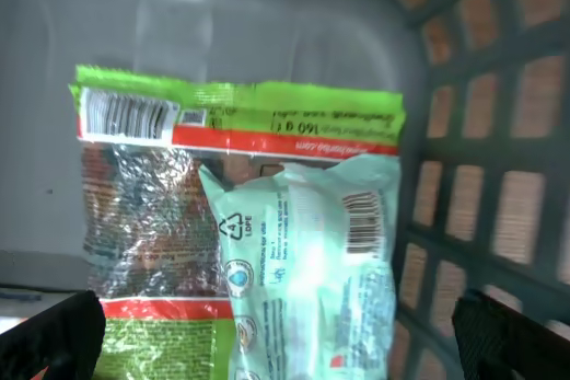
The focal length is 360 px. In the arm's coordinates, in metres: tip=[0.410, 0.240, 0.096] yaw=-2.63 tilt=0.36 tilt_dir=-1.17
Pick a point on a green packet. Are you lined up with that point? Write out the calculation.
Green packet: at (150, 217)
Going straight down, the gripper lands at: (272, 237)
Gap right in the image ≈ -0.054 m
Gap up in the image ≈ 0.013 m
Image right, in the arm's axes = (cos(yaw), sin(yaw)) = (cos(-2.63), sin(-2.63)) = (-0.872, -0.490)
Image up, in the arm's axes = (-sin(yaw), cos(yaw)) = (0.490, -0.872)
Move = gap right × image right + gap up × image up = -0.054 × (-0.872, -0.490) + 0.013 × (0.490, -0.872) = (0.053, 0.015) m
New position = tip + move = (0.410, 0.240) + (0.053, 0.015) = (0.463, 0.255) m
Distance to move = √(0.053² + 0.015²) = 0.055 m
Lined up (within 0.02 m)? 0.055 ≥ 0.02, so no
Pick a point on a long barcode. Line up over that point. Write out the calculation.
Long barcode: at (128, 117)
Going straight down, the gripper lands at: (272, 237)
Gap right in the image ≈ -0.062 m
Gap up in the image ≈ 0.055 m
Image right, in the arm's axes = (cos(yaw), sin(yaw)) = (cos(-2.63), sin(-2.63)) = (-0.872, -0.490)
Image up, in the arm's axes = (-sin(yaw), cos(yaw)) = (0.490, -0.872)
Move = gap right × image right + gap up × image up = -0.062 × (-0.872, -0.490) + 0.055 × (0.490, -0.872) = (0.081, -0.018) m
New position = tip + move = (0.410, 0.240) + (0.081, -0.018) = (0.491, 0.222) m
Distance to move = √(0.081² + (-0.018)²) = 0.083 m
Lined up already (within 0.02 m)? 0.083 ≥ 0.02, so no
